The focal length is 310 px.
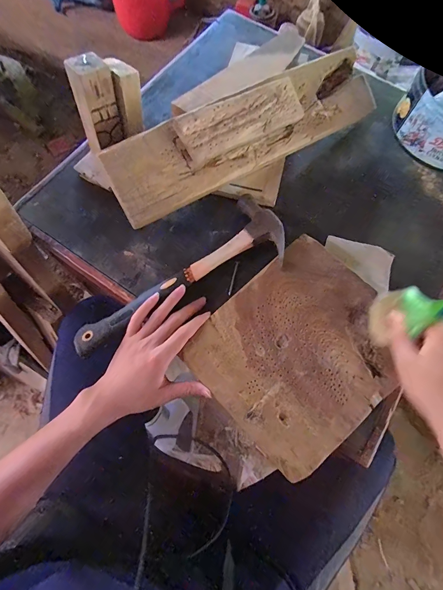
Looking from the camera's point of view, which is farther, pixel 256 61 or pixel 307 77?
pixel 256 61

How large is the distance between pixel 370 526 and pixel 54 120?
6.798 ft

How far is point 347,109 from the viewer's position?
49.4cm

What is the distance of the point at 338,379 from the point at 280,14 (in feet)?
2.803

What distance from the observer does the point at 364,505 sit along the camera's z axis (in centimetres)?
48.0

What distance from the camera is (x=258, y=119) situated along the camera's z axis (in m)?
0.438

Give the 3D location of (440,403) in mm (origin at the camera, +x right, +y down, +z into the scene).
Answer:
(215, 107, 303)

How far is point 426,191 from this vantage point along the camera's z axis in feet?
1.662

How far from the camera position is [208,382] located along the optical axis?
39.0 cm

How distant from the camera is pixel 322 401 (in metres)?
0.384

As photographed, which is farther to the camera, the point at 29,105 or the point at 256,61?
the point at 29,105

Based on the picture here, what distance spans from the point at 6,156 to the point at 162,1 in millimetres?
1166

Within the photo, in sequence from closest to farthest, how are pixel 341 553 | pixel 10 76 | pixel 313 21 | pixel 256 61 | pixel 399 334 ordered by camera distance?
pixel 399 334 → pixel 341 553 → pixel 256 61 → pixel 313 21 → pixel 10 76

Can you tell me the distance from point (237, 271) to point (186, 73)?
1.362 feet

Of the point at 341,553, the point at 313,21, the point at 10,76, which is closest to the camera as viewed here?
the point at 341,553

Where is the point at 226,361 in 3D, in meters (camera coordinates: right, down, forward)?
(0.006, 0.086, 0.400)

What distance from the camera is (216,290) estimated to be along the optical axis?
447 mm

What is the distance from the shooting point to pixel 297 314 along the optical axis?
417 millimetres

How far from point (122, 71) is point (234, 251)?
276mm

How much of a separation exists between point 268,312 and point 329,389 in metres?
0.123

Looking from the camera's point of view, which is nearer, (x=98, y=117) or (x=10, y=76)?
(x=98, y=117)

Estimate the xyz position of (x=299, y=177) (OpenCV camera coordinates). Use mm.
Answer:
(130, -195, 511)

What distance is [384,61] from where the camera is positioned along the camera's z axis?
656 mm
